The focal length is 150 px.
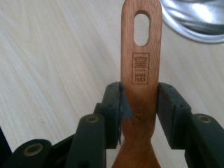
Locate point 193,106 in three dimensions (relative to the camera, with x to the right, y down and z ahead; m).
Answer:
(0.095, 0.026, 0.169)

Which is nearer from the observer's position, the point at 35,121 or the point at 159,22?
the point at 159,22

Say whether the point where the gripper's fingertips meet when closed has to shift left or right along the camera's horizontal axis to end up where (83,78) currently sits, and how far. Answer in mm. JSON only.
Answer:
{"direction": "left", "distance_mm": 50}

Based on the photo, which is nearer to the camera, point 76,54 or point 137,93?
point 137,93

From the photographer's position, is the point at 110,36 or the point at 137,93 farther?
the point at 110,36

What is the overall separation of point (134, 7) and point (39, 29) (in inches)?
5.31

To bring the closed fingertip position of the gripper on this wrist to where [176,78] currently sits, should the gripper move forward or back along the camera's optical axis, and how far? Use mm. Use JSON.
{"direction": "forward", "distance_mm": 61}

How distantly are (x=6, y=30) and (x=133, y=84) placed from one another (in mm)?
171

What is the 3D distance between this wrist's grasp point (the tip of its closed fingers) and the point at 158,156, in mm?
96

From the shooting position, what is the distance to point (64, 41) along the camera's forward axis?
0.590 ft

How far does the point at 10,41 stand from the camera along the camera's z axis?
18.1cm

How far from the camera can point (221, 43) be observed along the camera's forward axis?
175 mm

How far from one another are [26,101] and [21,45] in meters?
0.065

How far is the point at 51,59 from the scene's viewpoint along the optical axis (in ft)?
0.584

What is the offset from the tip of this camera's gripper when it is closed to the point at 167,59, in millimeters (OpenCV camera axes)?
(48, -36, 64)

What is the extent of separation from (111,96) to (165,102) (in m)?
0.031

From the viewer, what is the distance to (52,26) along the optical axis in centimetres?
18.2

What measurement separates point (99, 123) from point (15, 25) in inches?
6.98

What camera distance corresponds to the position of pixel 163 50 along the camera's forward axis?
0.176 metres

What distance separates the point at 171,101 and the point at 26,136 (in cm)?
16.0

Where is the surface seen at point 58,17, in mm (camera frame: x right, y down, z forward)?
(-62, -77, 183)

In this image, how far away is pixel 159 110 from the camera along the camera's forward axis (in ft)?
0.309

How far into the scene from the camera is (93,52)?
17.8 cm

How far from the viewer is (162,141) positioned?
0.165m

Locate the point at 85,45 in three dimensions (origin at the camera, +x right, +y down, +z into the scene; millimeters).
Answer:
(-30, -45, 179)
